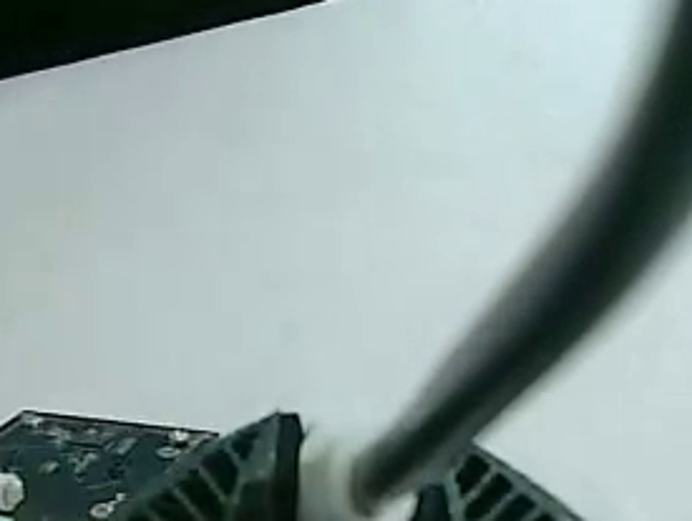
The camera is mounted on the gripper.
<question>Is it the case that point (x=373, y=330) is closer to the camera than point (x=376, y=112)? Yes or no?</question>
<answer>Yes.</answer>
<question>Is it the case that point (x=617, y=79) is closer to the camera than point (x=544, y=479)? Yes or no?</question>
<answer>No.</answer>
<question>Is it the case that point (x=330, y=514) is closer to the camera than point (x=416, y=74)? Yes or no?</question>
<answer>Yes.</answer>
<question>camera to point (x=517, y=3) distance pls
Report lengths in m. Just the number.</question>
<answer>0.453</answer>
